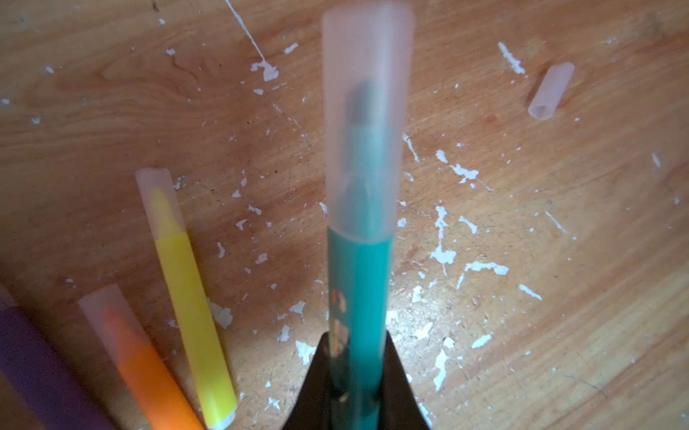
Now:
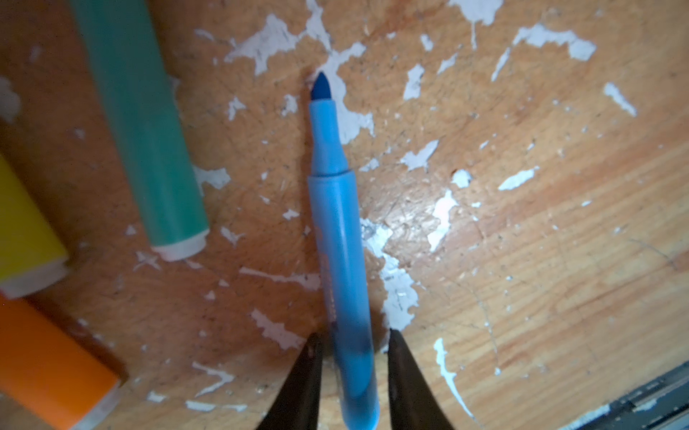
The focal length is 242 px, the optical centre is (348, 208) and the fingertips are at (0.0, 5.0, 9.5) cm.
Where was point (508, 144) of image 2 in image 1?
[472, 321]
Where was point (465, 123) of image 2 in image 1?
[446, 312]
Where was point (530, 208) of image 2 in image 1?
[493, 358]
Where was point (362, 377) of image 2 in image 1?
out of view
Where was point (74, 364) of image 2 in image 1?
out of view
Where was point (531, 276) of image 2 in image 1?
[505, 405]
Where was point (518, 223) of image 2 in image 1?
[487, 368]
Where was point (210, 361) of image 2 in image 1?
out of view
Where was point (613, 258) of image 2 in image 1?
[558, 390]
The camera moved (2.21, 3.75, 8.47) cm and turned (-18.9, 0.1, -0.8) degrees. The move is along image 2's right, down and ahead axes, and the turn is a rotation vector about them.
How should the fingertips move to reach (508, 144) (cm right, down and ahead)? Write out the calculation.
Match in image 1: (472, 321)
Lens distortion: small, but non-square pixels can throw off triangulation
Depth by eye ≈ 8.8 cm
Right of the camera = (x − centre x) × depth / focal length = (508 − 348) × 8.8 / 242 = 5.8 cm
Down from the camera = (y − centre y) × depth / focal length = (144 − 208) × 8.8 / 242 = -2.3 cm
Offset = (right, down, depth) − fingertips = (5.8, -2.3, 8.8) − (0.0, 5.0, 9.5) = (5.8, -7.3, -0.7) cm
Between the fingers? no
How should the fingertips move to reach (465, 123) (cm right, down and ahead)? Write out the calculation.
Match in image 1: (446, 312)
Lens distortion: small, but non-square pixels can throw off triangulation
Depth by eye ≈ 8.4 cm
Right of the camera ≈ 4.1 cm
Down from the camera ≈ -2.7 cm
Offset = (right, down, depth) − fingertips = (4.1, -2.7, 8.4) − (0.0, 5.0, 9.5) = (4.1, -7.7, -1.1) cm
Between the fingers? no
